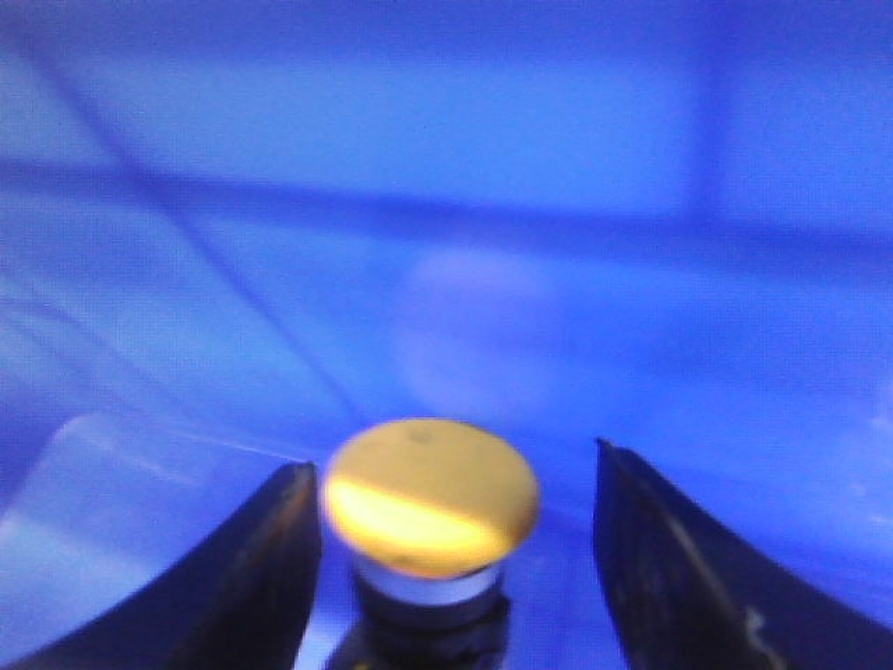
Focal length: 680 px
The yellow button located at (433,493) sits 4.8 inches from the camera.
